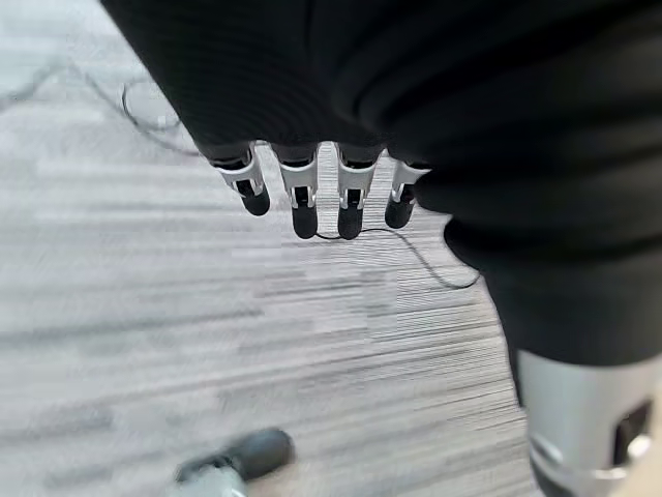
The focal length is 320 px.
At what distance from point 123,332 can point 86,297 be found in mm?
80

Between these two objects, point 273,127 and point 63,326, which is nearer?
point 273,127

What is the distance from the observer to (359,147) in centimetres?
9.7

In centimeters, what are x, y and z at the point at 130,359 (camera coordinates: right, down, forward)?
(-31.8, 14.2, 49.8)

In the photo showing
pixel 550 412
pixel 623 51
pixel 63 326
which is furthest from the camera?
pixel 63 326

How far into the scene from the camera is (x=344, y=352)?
22.09 inches

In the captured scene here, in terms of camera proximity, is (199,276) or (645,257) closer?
(645,257)

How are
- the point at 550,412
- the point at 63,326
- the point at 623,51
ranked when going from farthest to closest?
the point at 63,326 → the point at 550,412 → the point at 623,51

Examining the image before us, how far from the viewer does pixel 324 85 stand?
6.3 cm

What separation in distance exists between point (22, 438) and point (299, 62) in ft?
2.065

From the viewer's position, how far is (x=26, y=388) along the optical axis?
45.4 cm

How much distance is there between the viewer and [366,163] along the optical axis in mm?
129

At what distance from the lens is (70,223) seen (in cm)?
53.2

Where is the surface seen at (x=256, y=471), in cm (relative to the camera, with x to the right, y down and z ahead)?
(-11.7, 29.1, 46.3)

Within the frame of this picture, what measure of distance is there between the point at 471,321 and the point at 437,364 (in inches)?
4.77

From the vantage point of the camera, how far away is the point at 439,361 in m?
0.610

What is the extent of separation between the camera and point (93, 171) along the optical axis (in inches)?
22.16

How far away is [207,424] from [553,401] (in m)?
0.521

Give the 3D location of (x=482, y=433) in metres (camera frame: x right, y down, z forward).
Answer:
(0.269, 0.309, 0.604)

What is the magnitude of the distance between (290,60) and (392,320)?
0.569m

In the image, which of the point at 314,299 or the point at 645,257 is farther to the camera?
the point at 314,299

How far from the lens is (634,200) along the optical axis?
4.5 centimetres

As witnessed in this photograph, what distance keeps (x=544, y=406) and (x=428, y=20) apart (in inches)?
2.75
